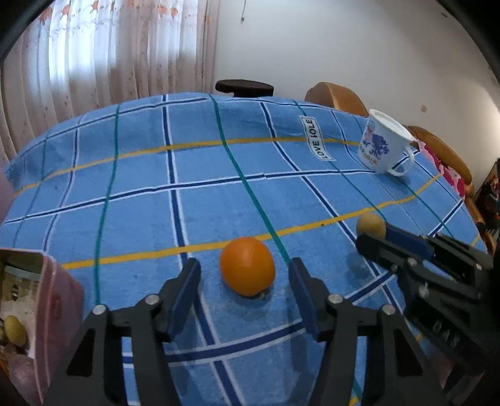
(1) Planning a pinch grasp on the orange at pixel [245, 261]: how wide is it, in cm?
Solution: approx. 3.5 cm
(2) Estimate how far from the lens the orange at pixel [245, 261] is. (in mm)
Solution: approx. 115 mm
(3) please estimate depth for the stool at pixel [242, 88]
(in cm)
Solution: approx. 157.6 cm
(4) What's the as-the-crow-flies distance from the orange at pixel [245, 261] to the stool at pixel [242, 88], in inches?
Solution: approx. 75.8 in
